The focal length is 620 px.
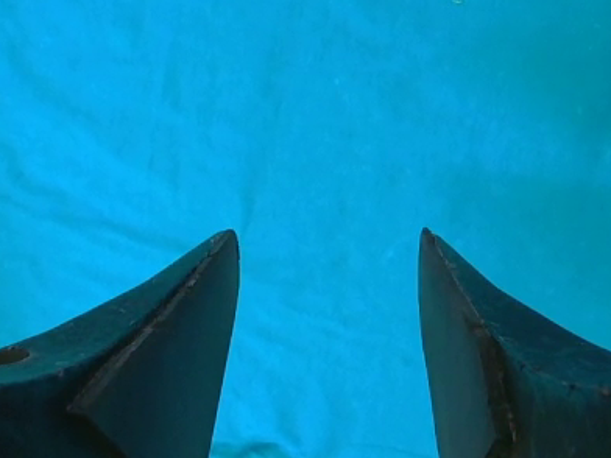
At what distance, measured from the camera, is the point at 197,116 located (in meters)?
0.276

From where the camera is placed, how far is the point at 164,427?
0.097 metres

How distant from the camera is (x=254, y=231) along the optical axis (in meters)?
0.288

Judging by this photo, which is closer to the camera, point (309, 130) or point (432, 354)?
point (432, 354)

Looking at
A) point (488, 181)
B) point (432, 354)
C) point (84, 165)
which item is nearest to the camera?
point (432, 354)

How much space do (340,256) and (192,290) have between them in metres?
0.167

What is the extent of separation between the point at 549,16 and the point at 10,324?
1.164 ft

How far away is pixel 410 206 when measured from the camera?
0.819 feet

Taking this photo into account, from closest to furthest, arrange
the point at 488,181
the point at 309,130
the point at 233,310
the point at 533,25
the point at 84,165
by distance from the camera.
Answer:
the point at 233,310 → the point at 533,25 → the point at 488,181 → the point at 309,130 → the point at 84,165

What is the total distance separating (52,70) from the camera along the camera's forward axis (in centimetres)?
30.1

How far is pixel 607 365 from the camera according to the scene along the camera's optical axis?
0.234 ft

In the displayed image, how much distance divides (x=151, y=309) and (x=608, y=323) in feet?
0.647

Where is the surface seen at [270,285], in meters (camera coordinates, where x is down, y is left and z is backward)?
(0.026, 0.016, -0.296)

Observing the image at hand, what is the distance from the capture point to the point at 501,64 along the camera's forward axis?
212mm

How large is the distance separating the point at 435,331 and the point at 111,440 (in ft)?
0.208

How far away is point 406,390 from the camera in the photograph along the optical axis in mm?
288

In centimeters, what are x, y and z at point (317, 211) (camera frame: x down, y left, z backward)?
(-0.8, -0.5, -26.9)

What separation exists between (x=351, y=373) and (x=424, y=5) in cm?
17.2

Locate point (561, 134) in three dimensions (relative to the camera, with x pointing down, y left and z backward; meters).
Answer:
(-0.034, -0.093, -0.213)

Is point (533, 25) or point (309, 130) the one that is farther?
point (309, 130)

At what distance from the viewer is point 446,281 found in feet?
0.359

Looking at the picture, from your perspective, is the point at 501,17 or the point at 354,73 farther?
the point at 354,73

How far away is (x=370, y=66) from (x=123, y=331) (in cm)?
17.0
